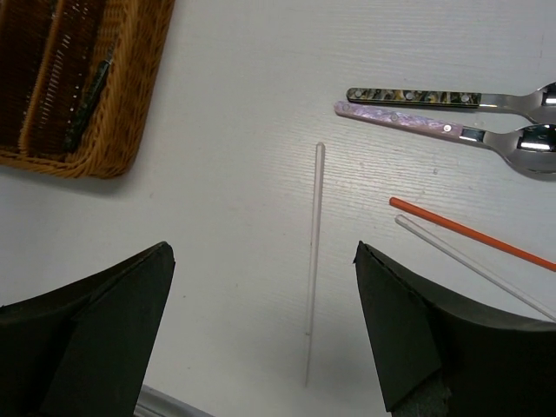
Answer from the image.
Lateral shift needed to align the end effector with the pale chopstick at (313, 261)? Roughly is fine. Right by 0.04 m.
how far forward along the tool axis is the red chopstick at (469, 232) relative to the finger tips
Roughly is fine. 0.09 m.
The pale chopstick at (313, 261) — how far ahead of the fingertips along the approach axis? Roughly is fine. 0.09 m.
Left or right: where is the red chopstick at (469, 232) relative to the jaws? Right.
